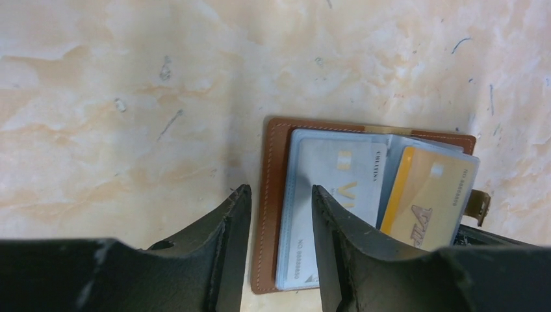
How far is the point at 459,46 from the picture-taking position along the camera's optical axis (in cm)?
18.8

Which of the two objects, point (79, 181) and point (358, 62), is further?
point (358, 62)

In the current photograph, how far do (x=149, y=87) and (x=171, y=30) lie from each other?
1.09 inches

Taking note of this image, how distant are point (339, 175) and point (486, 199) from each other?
0.125 metres

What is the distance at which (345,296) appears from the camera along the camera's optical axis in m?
0.070

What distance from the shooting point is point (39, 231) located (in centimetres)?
12.2

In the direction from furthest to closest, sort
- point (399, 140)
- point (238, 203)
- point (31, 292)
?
1. point (399, 140)
2. point (238, 203)
3. point (31, 292)

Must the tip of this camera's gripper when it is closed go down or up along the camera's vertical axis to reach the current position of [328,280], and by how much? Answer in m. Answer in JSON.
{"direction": "down", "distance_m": 0.022}

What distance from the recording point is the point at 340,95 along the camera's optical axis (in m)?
0.163

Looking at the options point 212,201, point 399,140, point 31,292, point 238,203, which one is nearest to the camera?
point 31,292

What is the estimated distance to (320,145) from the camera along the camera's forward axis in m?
0.152

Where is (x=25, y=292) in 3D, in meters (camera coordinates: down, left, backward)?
(0.015, 0.027, -0.030)

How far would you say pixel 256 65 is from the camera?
0.467ft

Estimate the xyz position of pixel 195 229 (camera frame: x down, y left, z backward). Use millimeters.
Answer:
(23, 26, -86)

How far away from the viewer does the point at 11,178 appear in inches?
4.54

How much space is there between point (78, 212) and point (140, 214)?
2.6cm

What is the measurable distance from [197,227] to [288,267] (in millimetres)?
90

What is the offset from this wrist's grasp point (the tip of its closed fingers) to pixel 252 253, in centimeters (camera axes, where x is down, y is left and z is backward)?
(3.7, 1.6, -1.3)

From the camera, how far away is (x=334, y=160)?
0.156 metres

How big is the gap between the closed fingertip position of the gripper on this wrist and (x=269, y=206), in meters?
0.013

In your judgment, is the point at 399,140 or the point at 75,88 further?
the point at 399,140

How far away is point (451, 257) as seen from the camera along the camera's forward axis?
0.107 feet

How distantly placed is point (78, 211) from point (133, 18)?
0.293ft

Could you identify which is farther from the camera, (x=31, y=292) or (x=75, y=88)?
(x=75, y=88)

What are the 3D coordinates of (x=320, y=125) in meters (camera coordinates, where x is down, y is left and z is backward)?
(-0.017, -0.023, -0.159)

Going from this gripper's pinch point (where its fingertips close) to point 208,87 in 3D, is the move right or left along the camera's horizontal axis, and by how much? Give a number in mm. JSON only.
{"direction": "left", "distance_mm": 35}

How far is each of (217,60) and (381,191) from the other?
121mm
